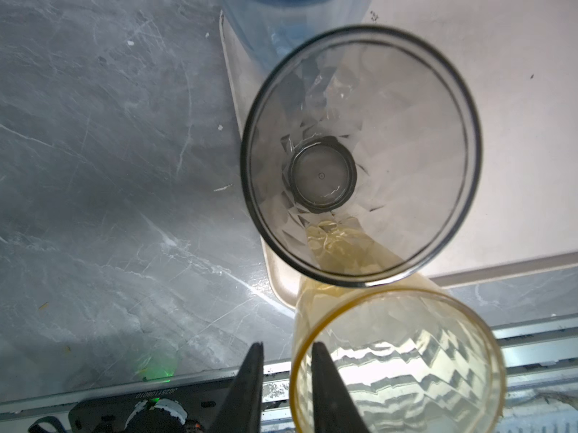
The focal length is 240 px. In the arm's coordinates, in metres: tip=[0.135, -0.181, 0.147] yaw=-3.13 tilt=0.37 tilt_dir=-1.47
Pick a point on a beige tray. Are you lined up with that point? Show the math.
Beige tray: at (538, 131)
Spot straight below the gripper: (287, 353)
Error right in the image ~ 0.213 m
Error up in the image ~ 0.108 m
Image right, in the arm's axes = (cos(yaw), sin(yaw)) = (cos(-3.13), sin(-3.13)) = (-1.000, -0.012)
Image up, in the arm's axes = (-sin(yaw), cos(yaw)) = (0.012, -1.000)
Move = error right * image right + error up * image up = 0.213 * (-1.000, -0.012) + 0.108 * (0.012, -1.000) = (-0.212, -0.111) m
Goal = tip + move = (0.135, -0.181) + (-0.212, -0.111) = (-0.077, -0.292) m
Distance to move = sqrt((-0.212)**2 + (-0.111)**2) = 0.239 m
Lined up (within 0.02 m)? 0.239 >= 0.02, so no
